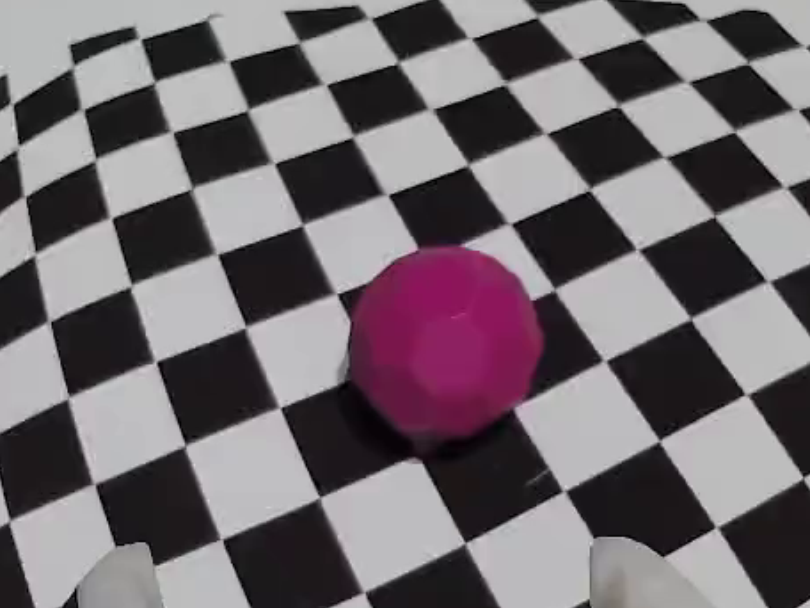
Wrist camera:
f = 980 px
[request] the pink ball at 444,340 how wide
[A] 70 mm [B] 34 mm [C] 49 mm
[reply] [B] 34 mm
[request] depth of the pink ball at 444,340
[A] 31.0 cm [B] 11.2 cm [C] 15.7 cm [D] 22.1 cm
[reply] [C] 15.7 cm
